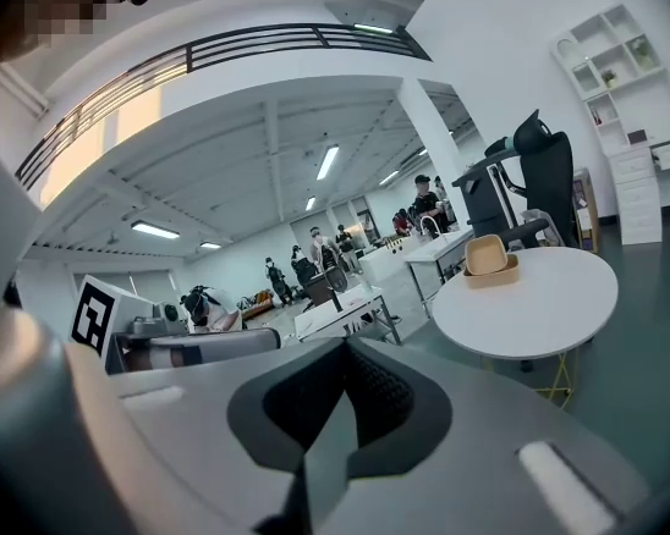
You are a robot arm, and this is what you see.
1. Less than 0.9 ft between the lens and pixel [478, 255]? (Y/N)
N
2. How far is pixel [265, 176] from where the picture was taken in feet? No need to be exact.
10 ft
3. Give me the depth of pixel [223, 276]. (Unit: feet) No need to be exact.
17 ft
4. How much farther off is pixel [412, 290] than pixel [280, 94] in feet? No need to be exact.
6 ft
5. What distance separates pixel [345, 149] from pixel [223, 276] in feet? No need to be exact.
16 ft
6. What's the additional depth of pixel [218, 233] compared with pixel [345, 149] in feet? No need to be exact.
5 ft
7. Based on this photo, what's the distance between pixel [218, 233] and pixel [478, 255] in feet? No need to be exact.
18 ft
